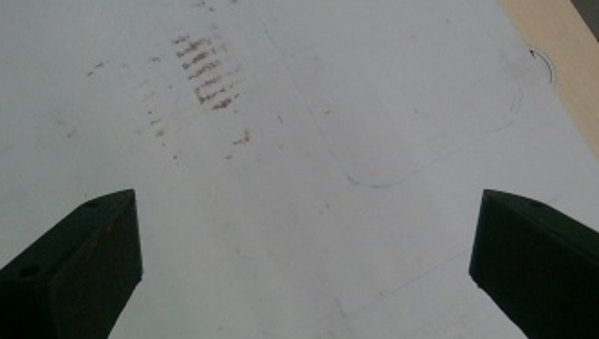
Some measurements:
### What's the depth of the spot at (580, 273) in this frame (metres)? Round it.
0.07 metres, roughly.

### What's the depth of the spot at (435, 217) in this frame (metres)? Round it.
0.32 metres, roughly.

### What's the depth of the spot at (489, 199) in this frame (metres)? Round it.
0.10 metres, roughly.

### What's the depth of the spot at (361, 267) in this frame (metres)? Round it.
0.30 metres, roughly.

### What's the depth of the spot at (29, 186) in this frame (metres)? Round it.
0.28 metres, roughly.

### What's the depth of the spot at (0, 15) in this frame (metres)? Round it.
0.31 metres, roughly.

